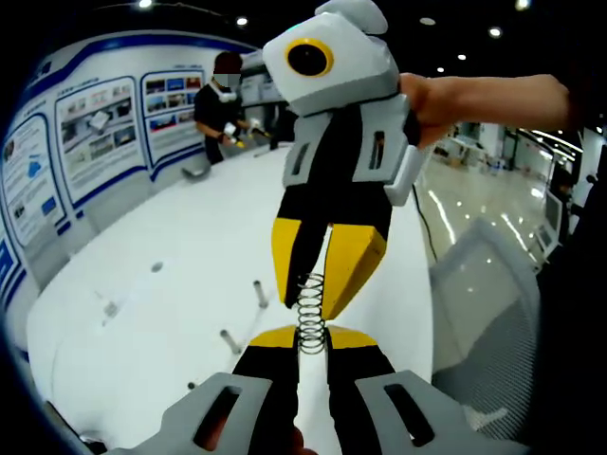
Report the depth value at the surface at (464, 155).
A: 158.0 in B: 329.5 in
A
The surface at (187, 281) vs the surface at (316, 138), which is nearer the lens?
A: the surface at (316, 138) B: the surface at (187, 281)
A
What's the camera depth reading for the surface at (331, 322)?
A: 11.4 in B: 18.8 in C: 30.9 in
A
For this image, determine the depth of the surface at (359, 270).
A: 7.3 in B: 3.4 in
B
